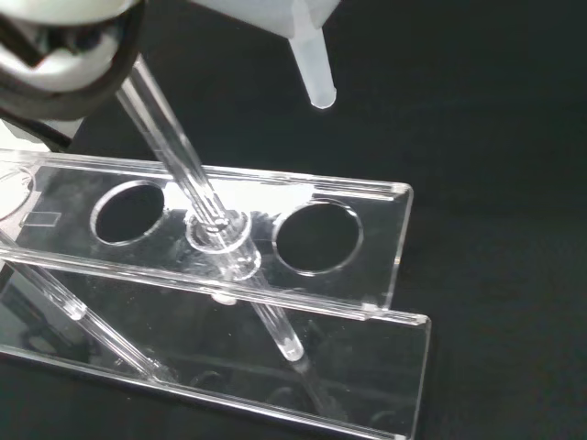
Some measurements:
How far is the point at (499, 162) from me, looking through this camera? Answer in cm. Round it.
51

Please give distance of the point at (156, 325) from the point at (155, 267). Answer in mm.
209

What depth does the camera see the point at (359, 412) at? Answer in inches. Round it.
16

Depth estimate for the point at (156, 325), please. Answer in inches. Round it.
19

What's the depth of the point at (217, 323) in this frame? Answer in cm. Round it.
48

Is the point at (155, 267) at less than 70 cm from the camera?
Yes

